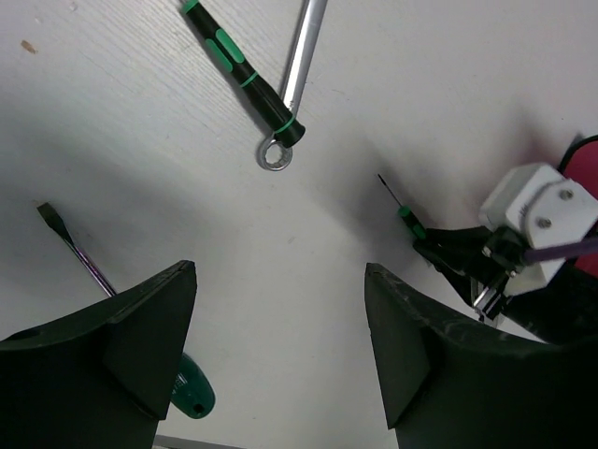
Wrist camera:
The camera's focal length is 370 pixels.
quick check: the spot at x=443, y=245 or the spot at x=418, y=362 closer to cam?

spot at x=418, y=362

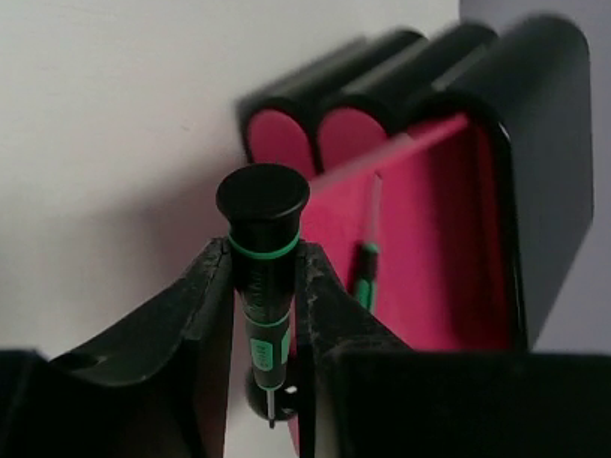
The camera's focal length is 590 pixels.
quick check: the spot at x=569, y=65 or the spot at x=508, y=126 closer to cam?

spot at x=508, y=126

